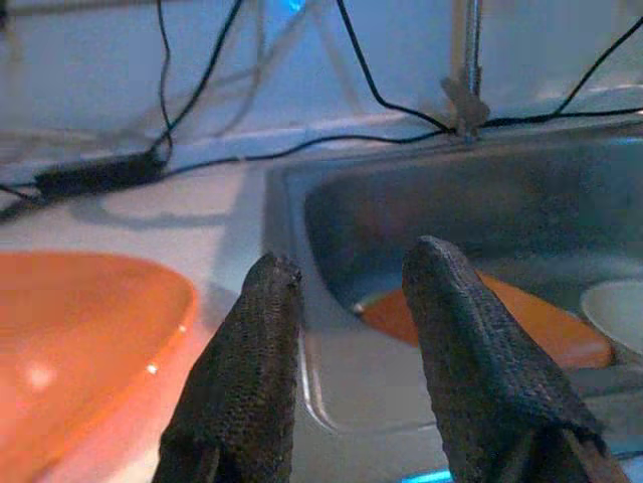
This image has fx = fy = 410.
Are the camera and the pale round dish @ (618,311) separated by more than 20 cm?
yep
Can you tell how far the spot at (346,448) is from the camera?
The depth is 13.7 cm.
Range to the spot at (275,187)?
42.3 cm.
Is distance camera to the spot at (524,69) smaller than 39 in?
yep
